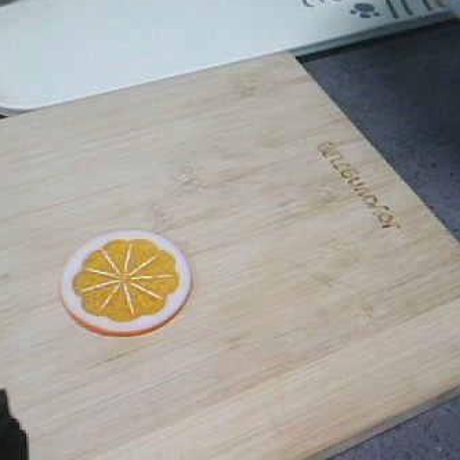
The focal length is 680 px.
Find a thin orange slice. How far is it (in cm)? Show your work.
Pixel: (126, 282)
Opposite edges: (61, 282), (191, 282)
Span in pixels = 191 − 61 = 130 px
True span ≈ 5.7 cm
Depth = focal length × true span ÷ span in pixels = 680 × 5.7 ÷ 130 = 29.8 cm
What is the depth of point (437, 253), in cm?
32.8
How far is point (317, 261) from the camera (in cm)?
32.2
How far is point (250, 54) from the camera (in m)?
0.44
